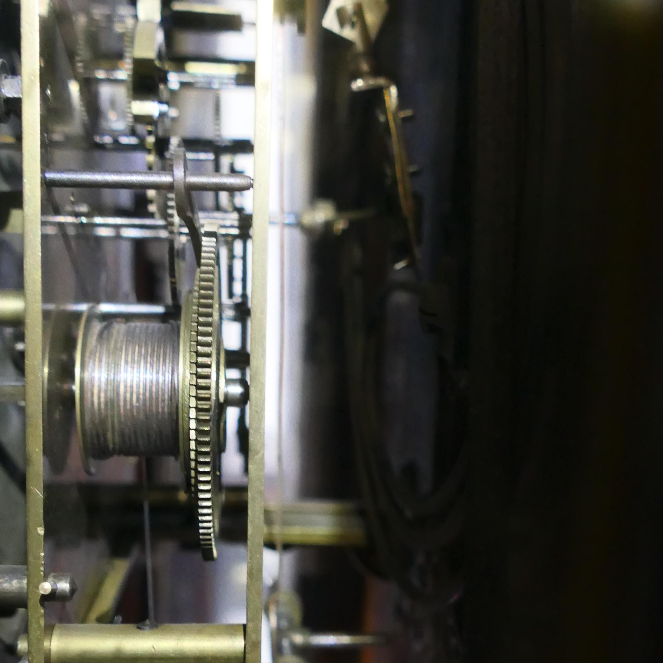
longest side of the toothed gear seen at 204,397	4.9 cm
